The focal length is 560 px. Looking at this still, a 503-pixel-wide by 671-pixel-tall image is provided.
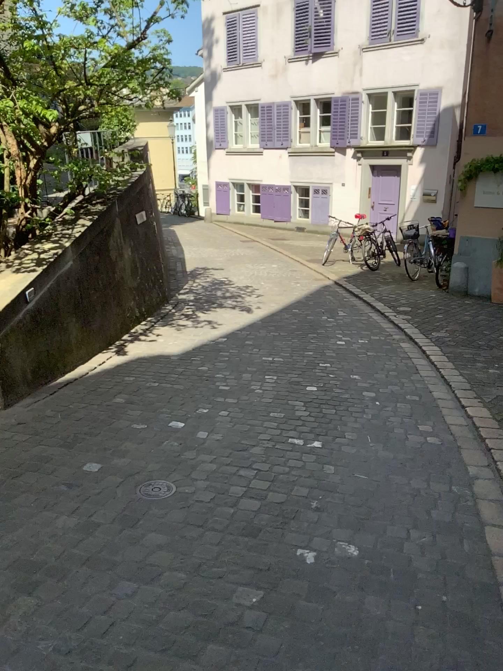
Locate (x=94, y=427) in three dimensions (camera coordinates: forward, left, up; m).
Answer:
(3.44, 0.98, -0.58)

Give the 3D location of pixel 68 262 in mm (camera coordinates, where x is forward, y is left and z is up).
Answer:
(4551, 1509, 584)

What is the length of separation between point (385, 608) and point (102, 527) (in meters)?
1.20

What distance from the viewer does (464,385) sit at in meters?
4.59

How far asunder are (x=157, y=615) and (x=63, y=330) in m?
3.03

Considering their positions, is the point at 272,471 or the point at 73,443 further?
the point at 73,443

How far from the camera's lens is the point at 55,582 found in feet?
6.67

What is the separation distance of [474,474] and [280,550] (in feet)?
4.41

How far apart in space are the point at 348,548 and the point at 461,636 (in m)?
0.57

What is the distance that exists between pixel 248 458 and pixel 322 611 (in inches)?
48.8

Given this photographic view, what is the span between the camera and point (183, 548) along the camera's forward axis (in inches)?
89.1

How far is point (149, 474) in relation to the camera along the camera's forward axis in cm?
287

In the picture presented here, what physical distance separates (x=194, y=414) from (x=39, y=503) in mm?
1360

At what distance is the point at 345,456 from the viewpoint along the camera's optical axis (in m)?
3.22

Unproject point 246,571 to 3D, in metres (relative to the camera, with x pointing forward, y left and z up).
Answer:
(2.13, 0.02, -0.91)

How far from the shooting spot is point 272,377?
462cm

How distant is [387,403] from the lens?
413 centimetres

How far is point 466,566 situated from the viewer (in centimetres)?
222

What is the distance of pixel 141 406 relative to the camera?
12.6ft
